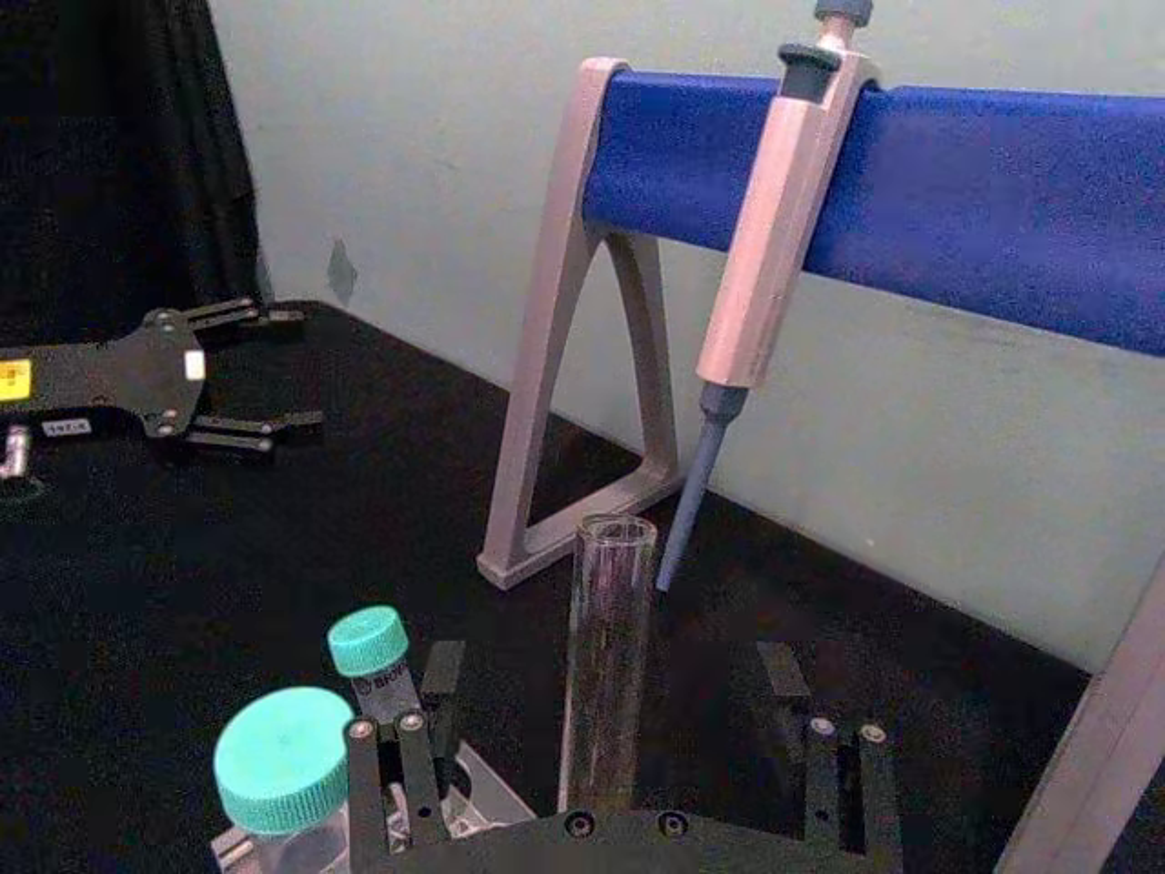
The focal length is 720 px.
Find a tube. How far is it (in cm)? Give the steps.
Position in the image: (610, 619)
Endpoints: (567, 673), (641, 679)
Span in the image = sqrt((641 - 567)^2 + (679 - 673)^2) = 74 px
Actual span ≈ 1.7 cm
Depth = focal length * actual span / span in the image = 720 * 1.7 / 74 = 16.5 cm
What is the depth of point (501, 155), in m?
0.554
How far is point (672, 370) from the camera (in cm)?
50.4
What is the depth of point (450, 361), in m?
0.703
